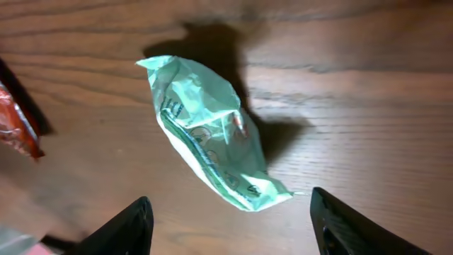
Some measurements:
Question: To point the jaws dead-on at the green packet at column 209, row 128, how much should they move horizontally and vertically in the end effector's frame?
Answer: 0.8 centimetres to the left, 1.8 centimetres up.

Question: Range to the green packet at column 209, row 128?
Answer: 12.6 centimetres.

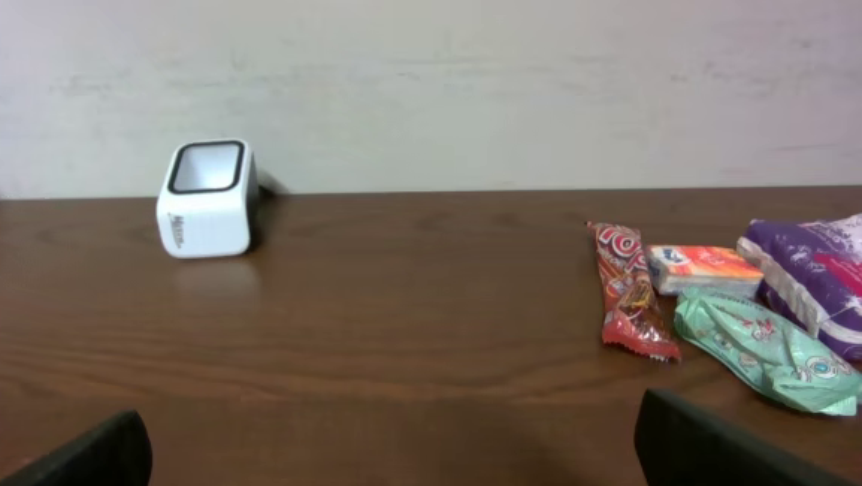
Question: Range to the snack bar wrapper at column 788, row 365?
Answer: 29.0 centimetres.

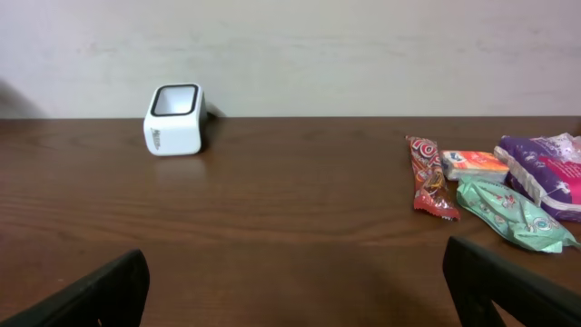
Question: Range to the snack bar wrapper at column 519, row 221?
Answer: 29.8 centimetres.

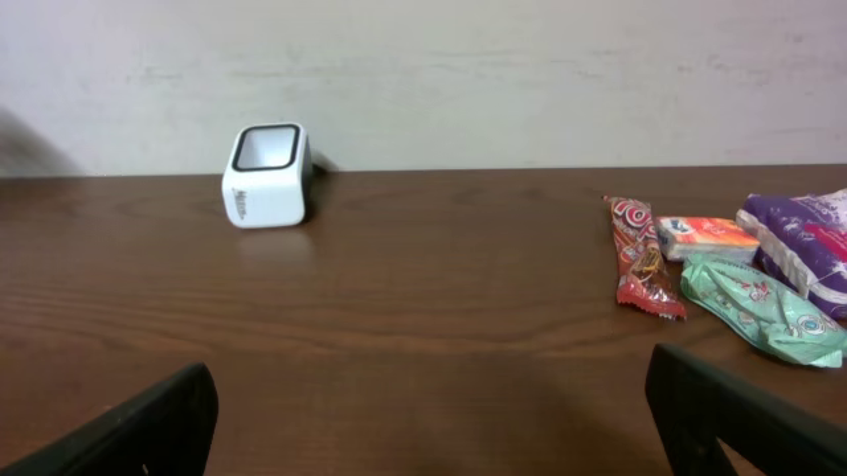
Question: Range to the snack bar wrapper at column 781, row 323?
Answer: 29.0 centimetres.

